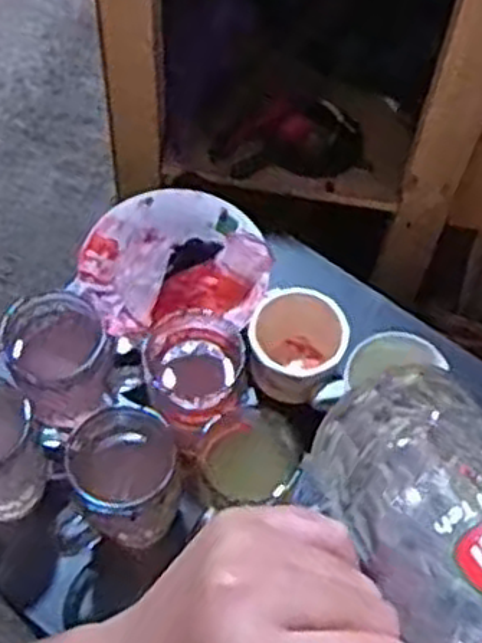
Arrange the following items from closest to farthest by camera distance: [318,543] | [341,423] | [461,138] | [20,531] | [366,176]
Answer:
[318,543] → [341,423] → [20,531] → [461,138] → [366,176]

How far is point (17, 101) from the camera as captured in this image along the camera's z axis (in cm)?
199.1

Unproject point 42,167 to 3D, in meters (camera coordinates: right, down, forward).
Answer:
(-0.389, -0.302, 1.887)

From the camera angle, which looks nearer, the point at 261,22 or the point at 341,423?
the point at 341,423

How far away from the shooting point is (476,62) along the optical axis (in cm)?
76.4

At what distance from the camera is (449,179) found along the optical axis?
90.7 centimetres

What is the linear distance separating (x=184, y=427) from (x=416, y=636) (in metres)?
0.409

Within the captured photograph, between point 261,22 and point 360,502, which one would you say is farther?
point 261,22

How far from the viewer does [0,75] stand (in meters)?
2.022

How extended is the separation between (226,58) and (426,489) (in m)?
0.680

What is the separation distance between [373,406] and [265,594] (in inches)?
3.55

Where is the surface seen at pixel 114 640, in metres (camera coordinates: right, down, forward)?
(-0.043, 0.108, 0.320)

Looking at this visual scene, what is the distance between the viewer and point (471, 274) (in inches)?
42.69

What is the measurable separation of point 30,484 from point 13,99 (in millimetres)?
1433

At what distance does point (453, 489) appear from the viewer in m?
0.290

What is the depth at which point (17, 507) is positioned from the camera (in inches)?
28.22

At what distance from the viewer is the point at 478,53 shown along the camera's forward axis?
2.483 feet

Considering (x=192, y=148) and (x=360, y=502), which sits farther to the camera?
(x=192, y=148)

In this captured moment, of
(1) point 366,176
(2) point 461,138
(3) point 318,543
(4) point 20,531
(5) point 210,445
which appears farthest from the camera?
(1) point 366,176

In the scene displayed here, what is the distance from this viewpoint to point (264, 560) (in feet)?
0.913

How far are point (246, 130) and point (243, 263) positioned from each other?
193 millimetres

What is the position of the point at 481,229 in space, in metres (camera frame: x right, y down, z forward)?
(0.263, -0.100, 1.032)

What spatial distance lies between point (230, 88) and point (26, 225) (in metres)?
0.972
